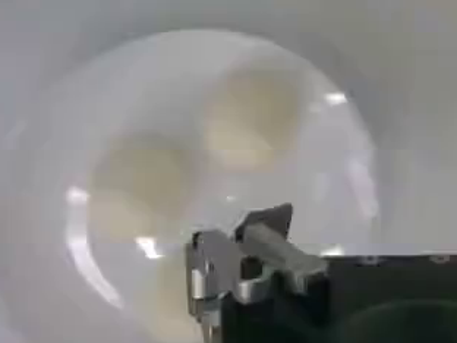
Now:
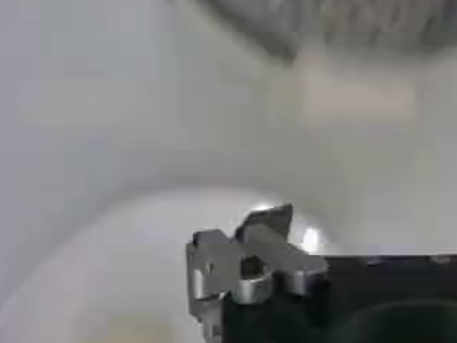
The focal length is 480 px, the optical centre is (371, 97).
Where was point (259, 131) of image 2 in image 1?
[339, 18]
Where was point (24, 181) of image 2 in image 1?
out of view
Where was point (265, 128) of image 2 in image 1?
[345, 17]
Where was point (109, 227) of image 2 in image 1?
[173, 52]
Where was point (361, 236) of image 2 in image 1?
[395, 158]
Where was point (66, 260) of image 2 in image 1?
[124, 67]
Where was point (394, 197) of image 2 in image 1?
[438, 132]
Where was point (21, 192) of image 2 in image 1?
out of view
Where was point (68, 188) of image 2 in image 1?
[143, 0]
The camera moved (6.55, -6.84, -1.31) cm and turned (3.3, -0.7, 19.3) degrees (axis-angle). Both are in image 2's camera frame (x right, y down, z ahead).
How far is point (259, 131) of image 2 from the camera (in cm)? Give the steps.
In image 1: (339, 18)
Lens distortion: small
With the camera's turn undone = (339, 18) rotated by (-3.3, 0.7, -19.3) degrees = (325, 60)
Parallax in y = 60 − 131 = -71 px
Pixels from centre = 60 − 97 = -37 px
Depth = (focal length × move down − pixels from centre × move ahead) / parallax = (480 × (-6.84) − (-37) × (-1.31)) / (-71) = (-3283.2 − 48.47) / (-71) = -3331.67 / (-71) = 46.9 cm
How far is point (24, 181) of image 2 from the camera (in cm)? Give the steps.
In image 1: out of view, so can't triangulate
Depth by eye ≈ 38.6 cm
